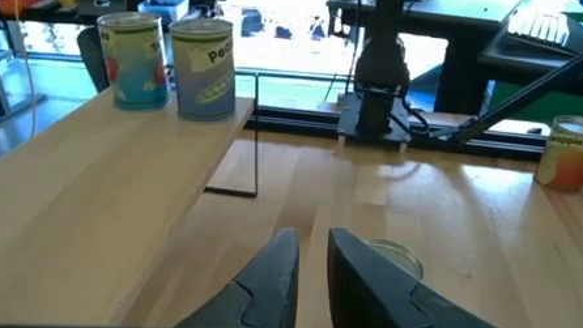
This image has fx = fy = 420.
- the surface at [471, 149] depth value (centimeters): 74.6
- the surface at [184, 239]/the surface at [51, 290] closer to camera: surface at [51, 290]
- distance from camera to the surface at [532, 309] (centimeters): 45.1
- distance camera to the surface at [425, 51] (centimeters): 125.8
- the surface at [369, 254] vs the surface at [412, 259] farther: surface at [412, 259]
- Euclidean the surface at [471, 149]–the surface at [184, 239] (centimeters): 51.1
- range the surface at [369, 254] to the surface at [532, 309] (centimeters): 45.3
